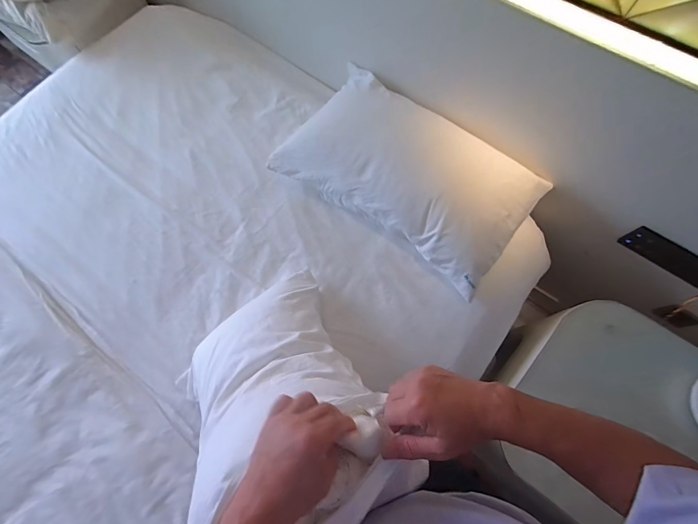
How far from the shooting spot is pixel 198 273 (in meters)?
0.975

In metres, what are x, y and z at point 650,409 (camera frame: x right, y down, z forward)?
(0.993, 0.485, 1.066)

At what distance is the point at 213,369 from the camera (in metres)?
0.687

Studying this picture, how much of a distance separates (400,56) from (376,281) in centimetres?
77.1

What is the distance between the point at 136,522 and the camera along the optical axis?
0.738 m

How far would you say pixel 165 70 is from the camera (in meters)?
1.260

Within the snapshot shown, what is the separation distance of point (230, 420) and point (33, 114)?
1.419m

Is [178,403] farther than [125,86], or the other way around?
[125,86]

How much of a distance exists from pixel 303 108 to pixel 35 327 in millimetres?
1062

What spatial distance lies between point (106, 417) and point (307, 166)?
0.869m

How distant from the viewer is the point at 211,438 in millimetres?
541

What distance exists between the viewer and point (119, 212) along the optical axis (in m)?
1.054

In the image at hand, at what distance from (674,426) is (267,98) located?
5.771 feet

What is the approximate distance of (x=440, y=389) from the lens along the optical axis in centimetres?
35.7

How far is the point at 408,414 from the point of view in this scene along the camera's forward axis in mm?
354

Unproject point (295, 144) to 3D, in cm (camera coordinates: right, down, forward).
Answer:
(-16.6, -36.3, 100.1)

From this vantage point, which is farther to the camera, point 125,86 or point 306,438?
point 125,86

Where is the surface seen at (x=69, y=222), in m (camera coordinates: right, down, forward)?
(-0.904, -0.127, 1.044)

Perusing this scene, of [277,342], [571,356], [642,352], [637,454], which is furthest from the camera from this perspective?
[571,356]

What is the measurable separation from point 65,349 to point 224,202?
0.589 metres

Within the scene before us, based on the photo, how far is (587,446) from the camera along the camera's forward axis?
0.328 m

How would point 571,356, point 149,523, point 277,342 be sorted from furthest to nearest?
point 571,356 → point 149,523 → point 277,342
